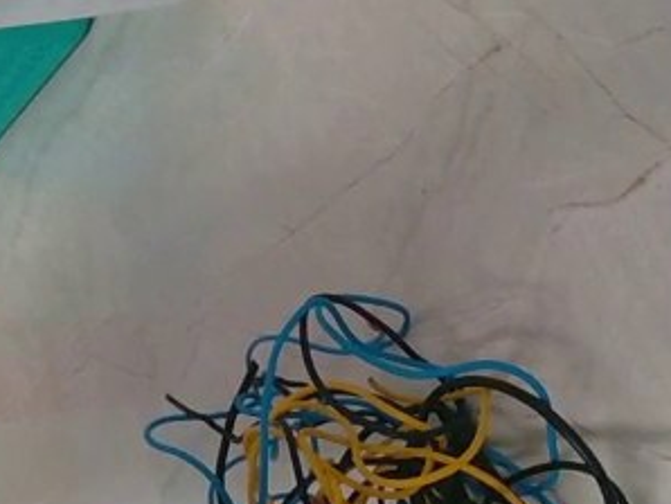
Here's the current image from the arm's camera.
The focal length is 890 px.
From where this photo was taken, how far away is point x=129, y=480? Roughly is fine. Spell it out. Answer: Thirty-eight centimetres
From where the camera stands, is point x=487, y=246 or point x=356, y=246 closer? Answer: Point x=487, y=246
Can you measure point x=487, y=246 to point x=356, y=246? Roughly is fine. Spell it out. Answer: Five centimetres
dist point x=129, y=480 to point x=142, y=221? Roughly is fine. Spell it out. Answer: Eleven centimetres
